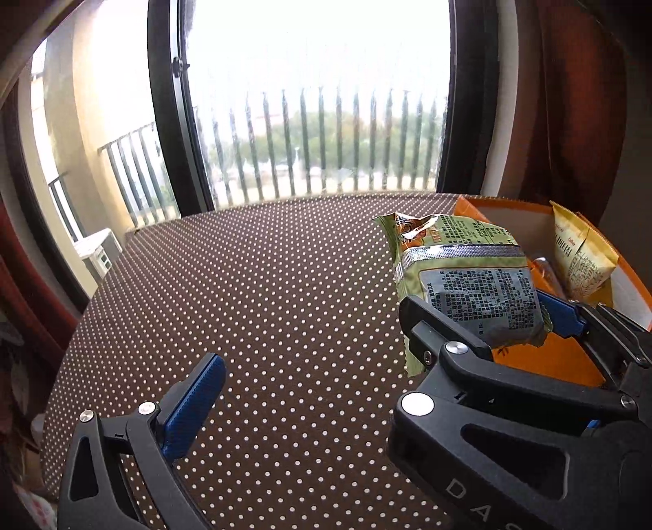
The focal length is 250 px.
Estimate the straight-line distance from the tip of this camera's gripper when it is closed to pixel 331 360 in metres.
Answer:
0.120

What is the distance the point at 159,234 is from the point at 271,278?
0.321 meters

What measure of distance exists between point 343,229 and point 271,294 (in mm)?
177

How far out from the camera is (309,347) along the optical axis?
0.836 ft

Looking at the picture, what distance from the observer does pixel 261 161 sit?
0.599 metres

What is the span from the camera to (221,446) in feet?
0.582

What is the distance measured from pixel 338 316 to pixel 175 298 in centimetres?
22.7

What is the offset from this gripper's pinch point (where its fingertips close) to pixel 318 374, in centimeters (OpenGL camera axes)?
(-1.2, -5.3, -10.2)

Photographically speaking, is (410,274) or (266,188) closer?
(410,274)

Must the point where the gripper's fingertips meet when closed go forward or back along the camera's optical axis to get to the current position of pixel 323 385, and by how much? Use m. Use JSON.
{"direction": "forward", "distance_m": 0.093}

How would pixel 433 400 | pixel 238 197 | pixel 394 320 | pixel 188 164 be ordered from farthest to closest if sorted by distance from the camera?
pixel 238 197 → pixel 188 164 → pixel 394 320 → pixel 433 400

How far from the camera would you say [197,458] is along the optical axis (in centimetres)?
16.3

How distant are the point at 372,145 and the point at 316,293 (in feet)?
1.680

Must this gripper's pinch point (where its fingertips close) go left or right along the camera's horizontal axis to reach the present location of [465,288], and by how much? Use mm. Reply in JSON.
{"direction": "right", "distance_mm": 68}

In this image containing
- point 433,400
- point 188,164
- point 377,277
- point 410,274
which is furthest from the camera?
point 188,164

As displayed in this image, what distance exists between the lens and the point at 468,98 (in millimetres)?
459

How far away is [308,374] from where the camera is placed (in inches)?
9.22

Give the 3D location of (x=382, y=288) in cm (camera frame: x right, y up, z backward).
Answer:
(6.5, -0.6, -31.4)

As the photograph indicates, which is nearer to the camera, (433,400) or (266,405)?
(433,400)

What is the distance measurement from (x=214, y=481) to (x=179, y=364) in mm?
134

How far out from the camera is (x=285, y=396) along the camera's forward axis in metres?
0.215

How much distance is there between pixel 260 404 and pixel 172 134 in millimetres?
581

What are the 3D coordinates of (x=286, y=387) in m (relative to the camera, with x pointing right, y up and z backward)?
(-0.041, -0.098, -0.222)

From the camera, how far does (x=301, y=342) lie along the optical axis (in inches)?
10.22

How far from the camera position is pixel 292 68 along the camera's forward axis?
1.416ft

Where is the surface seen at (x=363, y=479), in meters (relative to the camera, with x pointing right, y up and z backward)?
(0.027, -0.158, -0.158)
